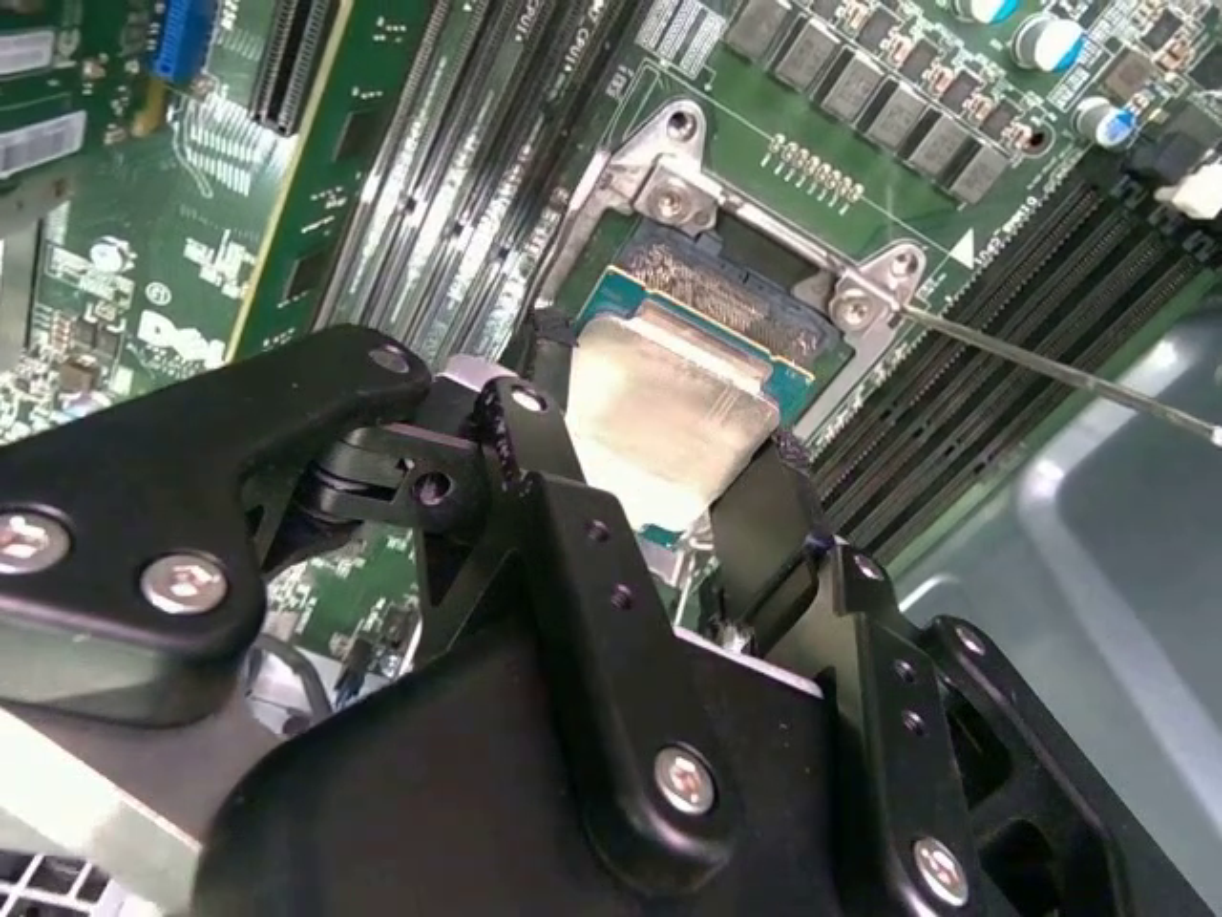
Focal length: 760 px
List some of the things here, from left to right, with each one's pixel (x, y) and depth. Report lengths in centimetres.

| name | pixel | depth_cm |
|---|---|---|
| green expansion card | [71, 86] | 11.3 |
| blue connector | [182, 52] | 13.3 |
| green motherboard | [230, 178] | 15.3 |

